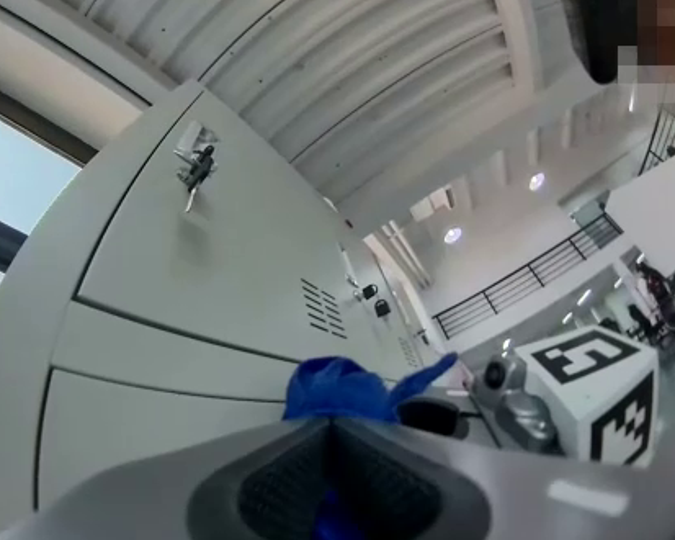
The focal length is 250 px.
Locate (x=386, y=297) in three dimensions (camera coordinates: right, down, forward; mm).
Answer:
(116, 63, 573)

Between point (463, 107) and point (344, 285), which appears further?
point (463, 107)

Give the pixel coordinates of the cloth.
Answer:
[344, 390]

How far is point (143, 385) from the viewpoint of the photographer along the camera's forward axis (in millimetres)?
80

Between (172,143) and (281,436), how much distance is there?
251 millimetres

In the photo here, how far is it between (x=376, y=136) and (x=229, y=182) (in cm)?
159.6

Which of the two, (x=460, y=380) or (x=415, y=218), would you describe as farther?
(x=415, y=218)

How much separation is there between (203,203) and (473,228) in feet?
22.91

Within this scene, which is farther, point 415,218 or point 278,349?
point 415,218

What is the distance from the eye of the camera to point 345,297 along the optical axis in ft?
1.14

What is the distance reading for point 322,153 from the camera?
157.5 centimetres

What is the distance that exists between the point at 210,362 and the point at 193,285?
4.9cm

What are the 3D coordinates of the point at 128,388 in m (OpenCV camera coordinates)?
(-0.085, 0.047, 0.074)

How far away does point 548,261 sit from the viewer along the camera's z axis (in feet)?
16.66

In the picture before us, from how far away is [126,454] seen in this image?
5.8cm

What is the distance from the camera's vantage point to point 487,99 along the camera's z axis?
4.648ft

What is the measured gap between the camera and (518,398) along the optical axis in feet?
0.39

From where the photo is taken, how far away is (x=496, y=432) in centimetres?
11.0
